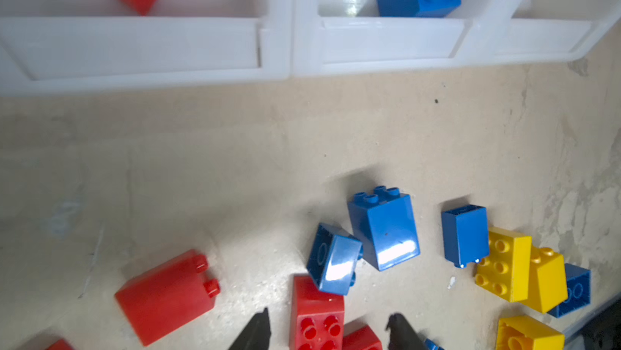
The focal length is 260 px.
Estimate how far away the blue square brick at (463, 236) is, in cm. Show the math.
Real size ≈ 3.5 cm
Edge pixels: (443, 238), (488, 234)
Size in the image = √((488 − 443)² + (238 − 234)²) = 45 px
Distance = focal length × real size / size in the image = 260 × 3.5 / 45 = 20.2 cm
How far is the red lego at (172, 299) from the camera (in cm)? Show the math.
Real size ≈ 3.3 cm
Edge pixels: (155, 268), (186, 323)
Size in the image = √((186 − 155)² + (323 − 268)²) = 63 px
Distance = focal length × real size / size in the image = 260 × 3.3 / 63 = 13.6 cm
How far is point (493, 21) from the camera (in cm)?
14.8
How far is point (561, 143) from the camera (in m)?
0.246
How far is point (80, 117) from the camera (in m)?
0.133
